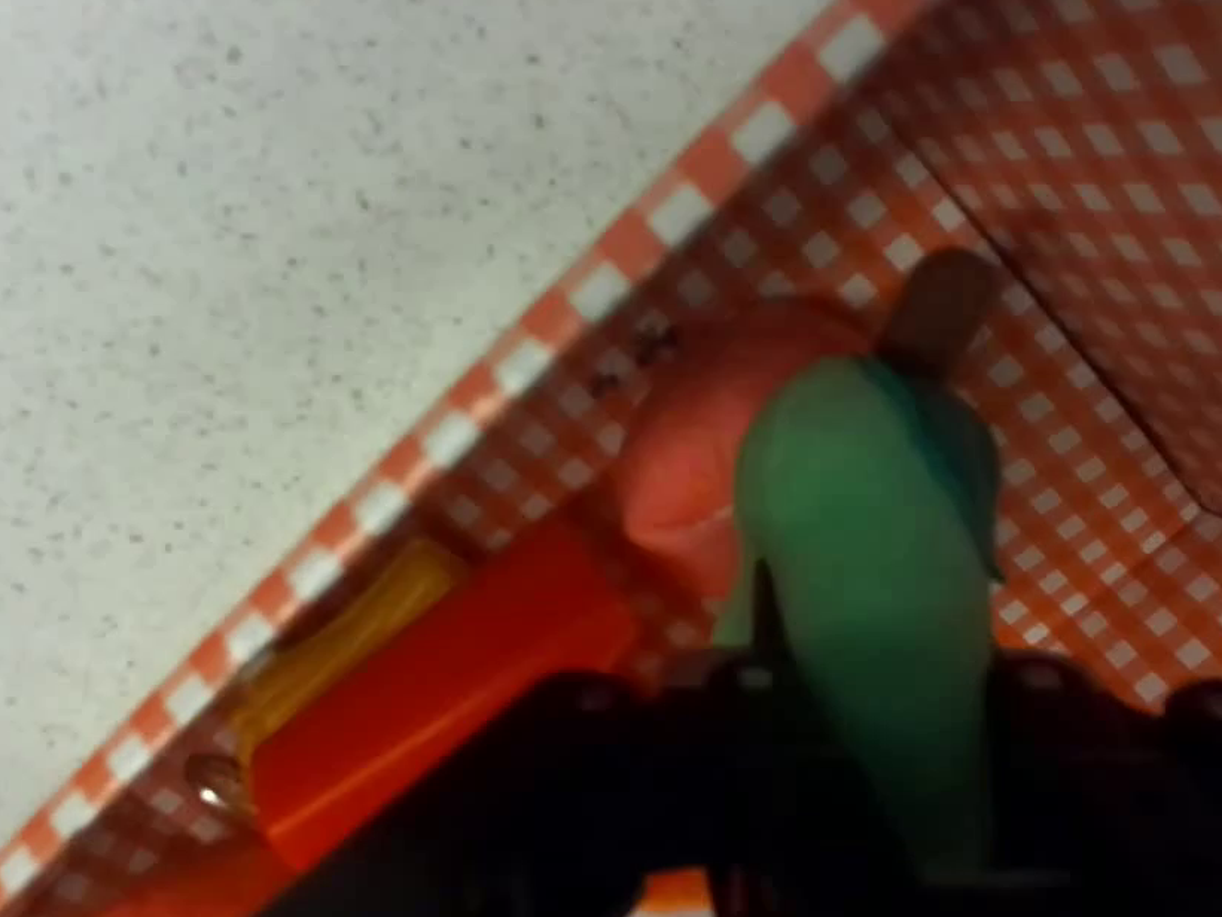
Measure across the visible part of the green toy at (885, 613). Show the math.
Actual size ~ 3.7 cm
Opposite edges: (728, 607), (989, 618)
Size in pixels = sqrt((989 - 728)**2 + (618 - 607)**2) = 261 px
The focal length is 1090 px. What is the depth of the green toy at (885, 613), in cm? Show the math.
Distance = focal length * actual size / size in pixels = 1090 * 3.7 / 261 = 15.5 cm
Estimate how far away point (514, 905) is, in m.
0.10
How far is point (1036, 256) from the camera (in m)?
0.19
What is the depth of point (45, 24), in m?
0.18
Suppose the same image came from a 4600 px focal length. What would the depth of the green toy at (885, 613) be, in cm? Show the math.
Distance = focal length * actual size / size in pixels = 4600 * 3.7 / 261 = 65.2 cm
